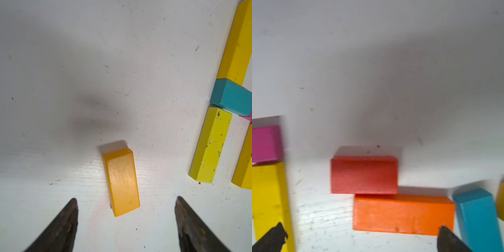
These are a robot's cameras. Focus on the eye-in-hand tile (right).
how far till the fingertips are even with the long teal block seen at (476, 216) around 0.048 m
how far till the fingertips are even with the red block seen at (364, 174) around 0.062 m
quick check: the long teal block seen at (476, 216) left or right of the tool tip right
